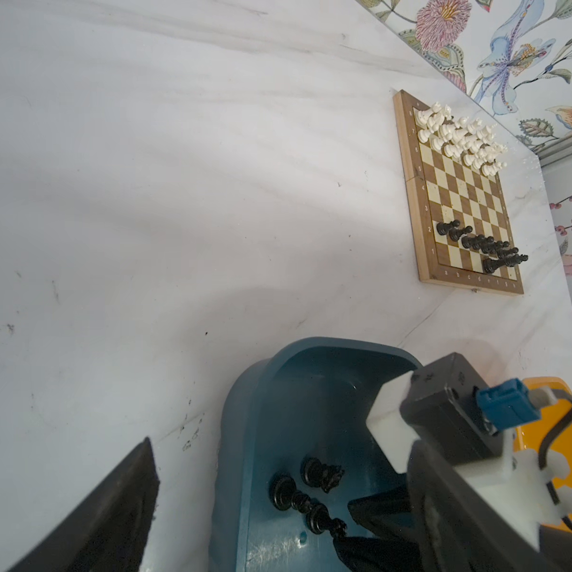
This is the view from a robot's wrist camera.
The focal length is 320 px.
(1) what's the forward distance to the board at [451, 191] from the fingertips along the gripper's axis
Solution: 37.0 centimeters
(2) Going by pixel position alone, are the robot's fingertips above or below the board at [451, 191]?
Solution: below
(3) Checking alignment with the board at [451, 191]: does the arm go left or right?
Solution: right
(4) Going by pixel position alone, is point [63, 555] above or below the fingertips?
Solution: below
